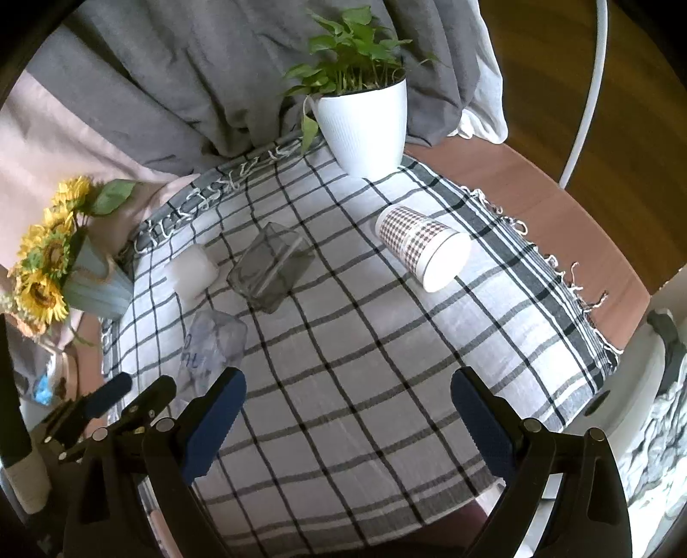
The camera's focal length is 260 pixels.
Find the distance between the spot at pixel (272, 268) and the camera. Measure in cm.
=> The spot at pixel (272, 268) sits about 28.3 cm away.
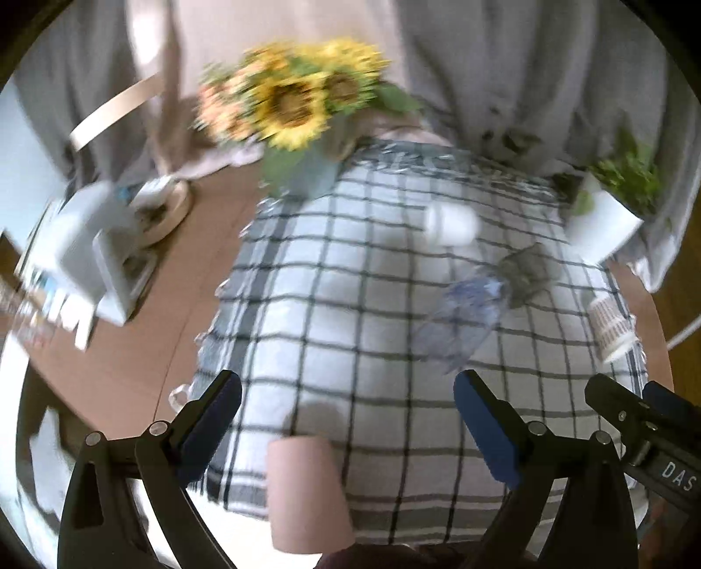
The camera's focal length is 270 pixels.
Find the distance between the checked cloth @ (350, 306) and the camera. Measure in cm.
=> The checked cloth @ (350, 306) sits about 32.8 cm away.
